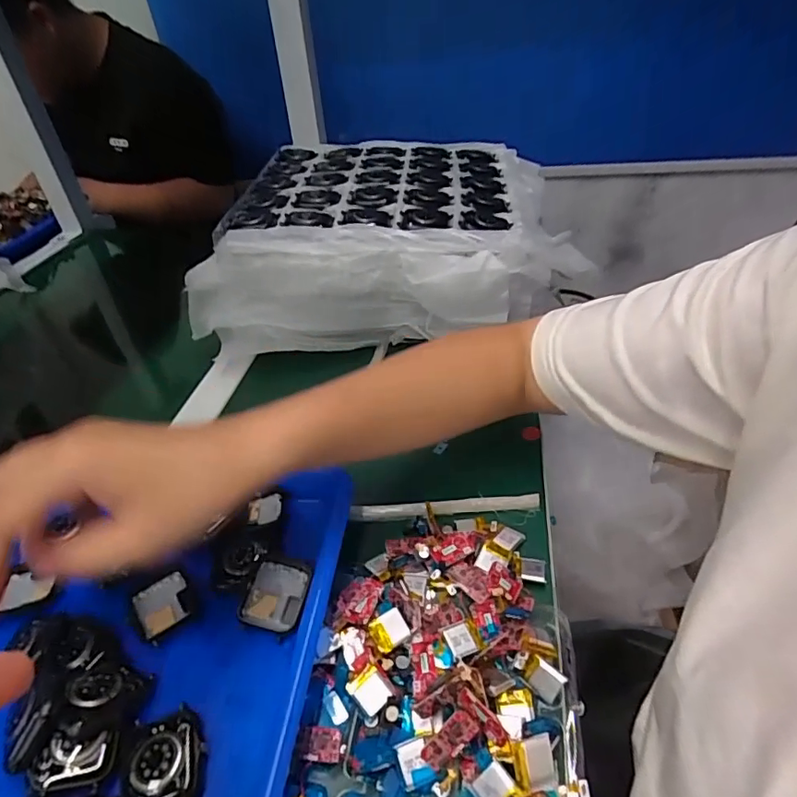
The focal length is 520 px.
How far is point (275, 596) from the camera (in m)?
0.304
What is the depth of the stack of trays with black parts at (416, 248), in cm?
54.7
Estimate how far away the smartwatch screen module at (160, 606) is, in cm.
30.9
